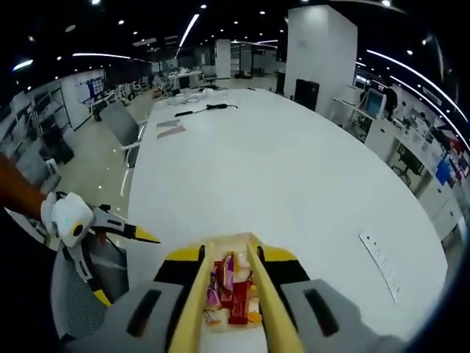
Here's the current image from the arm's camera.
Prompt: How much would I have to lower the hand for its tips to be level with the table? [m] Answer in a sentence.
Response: The fingertips are 0.198 m off the table.

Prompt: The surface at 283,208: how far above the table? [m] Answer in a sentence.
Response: Relative to the table, the height of the surface at 283,208 is 0.000 m.

